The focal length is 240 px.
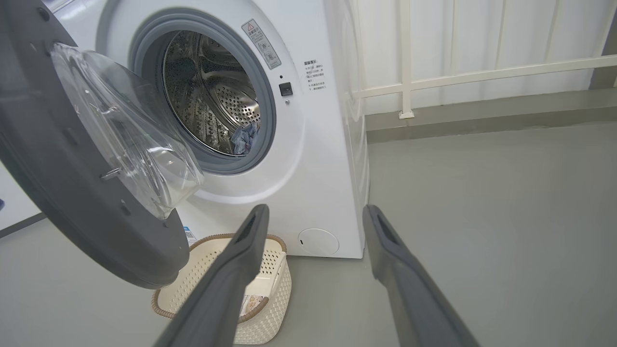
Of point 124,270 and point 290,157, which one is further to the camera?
point 290,157

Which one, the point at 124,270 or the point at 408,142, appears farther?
the point at 408,142

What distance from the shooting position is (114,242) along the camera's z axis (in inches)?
9.18

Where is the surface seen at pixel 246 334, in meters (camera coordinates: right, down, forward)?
(-0.108, 0.286, 0.416)

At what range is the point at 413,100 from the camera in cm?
119.1

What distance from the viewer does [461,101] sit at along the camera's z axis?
1.156 meters

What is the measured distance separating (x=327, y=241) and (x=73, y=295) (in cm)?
84.3

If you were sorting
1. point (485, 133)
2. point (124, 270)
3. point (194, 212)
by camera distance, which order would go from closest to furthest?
point (124, 270), point (194, 212), point (485, 133)

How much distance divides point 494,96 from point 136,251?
1.455 metres

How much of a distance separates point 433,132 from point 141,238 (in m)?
1.203

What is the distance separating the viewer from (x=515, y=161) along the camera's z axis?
32.60 inches

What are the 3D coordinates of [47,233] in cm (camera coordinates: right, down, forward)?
(-131.7, 29.9, 114.5)

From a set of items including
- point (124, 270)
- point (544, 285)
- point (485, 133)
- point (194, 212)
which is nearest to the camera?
point (124, 270)

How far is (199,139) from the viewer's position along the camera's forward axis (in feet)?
2.026

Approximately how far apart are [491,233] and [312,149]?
0.521 meters

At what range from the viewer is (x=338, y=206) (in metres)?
0.510

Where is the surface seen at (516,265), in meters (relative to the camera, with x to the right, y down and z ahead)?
(0.460, 0.200, 0.503)

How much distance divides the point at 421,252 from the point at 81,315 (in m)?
0.958

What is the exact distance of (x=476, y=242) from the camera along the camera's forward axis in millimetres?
577

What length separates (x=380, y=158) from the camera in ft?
3.493

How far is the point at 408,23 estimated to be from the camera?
95.3cm

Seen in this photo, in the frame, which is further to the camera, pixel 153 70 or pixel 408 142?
pixel 408 142

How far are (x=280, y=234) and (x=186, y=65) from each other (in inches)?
21.48
